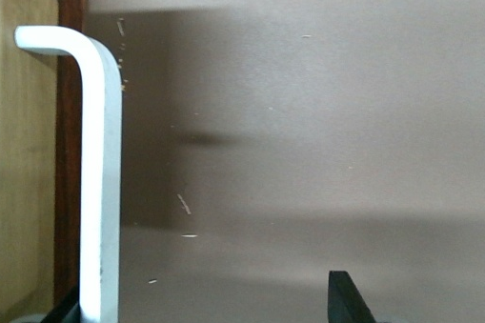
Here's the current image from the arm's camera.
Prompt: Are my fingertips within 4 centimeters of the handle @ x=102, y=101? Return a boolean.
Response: False

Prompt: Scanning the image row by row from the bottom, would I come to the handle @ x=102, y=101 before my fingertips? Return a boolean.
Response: False

